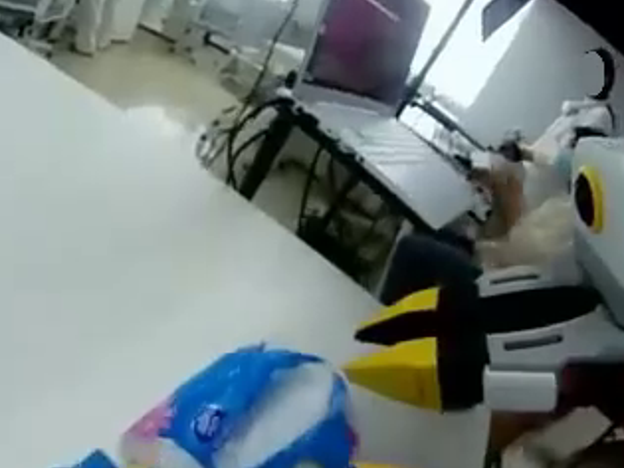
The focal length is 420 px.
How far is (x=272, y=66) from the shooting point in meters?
2.125

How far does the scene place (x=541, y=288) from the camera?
185mm

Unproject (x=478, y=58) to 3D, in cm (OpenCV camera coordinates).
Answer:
(166.4, -174.0, 363.9)

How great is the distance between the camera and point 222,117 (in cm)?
278.2

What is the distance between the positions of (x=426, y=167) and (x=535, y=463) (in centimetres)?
53.1

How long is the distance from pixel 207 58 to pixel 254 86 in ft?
6.748

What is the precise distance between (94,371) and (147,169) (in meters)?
0.269

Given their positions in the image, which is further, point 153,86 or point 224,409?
point 153,86

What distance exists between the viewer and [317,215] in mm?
2142

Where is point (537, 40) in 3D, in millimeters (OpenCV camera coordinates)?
(2262, -1939, 3375)

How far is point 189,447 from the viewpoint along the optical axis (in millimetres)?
173

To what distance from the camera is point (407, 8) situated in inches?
24.63

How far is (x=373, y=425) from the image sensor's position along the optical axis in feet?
1.018

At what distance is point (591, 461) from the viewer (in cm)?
45.8

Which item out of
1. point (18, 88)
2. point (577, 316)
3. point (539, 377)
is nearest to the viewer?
point (539, 377)

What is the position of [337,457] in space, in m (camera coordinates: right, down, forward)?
(0.017, 0.118, 0.201)

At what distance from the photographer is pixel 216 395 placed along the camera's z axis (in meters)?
0.201

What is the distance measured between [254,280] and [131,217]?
12.9cm

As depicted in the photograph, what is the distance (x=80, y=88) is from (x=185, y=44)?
12.747 ft

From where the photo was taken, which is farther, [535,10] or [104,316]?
[535,10]

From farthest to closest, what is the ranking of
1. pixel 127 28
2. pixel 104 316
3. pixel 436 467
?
pixel 127 28 → pixel 436 467 → pixel 104 316

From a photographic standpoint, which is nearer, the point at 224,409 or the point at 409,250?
the point at 224,409

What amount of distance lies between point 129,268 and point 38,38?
3.102 metres
